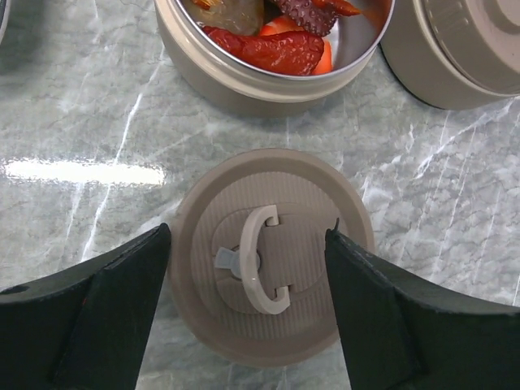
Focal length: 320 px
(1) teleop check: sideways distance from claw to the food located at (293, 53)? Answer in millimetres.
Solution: Right 22 millimetres.
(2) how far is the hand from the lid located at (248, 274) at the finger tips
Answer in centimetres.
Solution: Approx. 1.9 centimetres.
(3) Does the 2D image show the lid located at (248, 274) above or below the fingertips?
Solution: Below.
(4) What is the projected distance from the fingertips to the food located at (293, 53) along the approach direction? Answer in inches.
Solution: Approx. 2.8 inches.
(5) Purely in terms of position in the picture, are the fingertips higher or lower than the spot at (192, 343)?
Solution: Higher.
